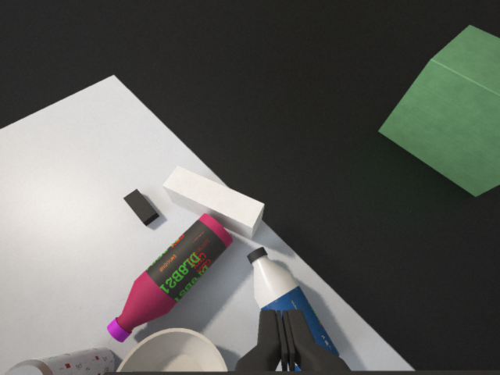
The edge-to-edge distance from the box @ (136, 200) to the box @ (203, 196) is 0.032 m.
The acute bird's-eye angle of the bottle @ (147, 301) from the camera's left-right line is 49°.
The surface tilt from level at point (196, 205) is 89°.
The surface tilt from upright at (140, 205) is 90°.
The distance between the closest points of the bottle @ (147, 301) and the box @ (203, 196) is 0.005 m.
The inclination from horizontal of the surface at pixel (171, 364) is 0°.
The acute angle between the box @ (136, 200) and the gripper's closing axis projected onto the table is 46°.
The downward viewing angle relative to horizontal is 62°.
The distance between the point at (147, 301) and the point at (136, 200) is 0.183 m.
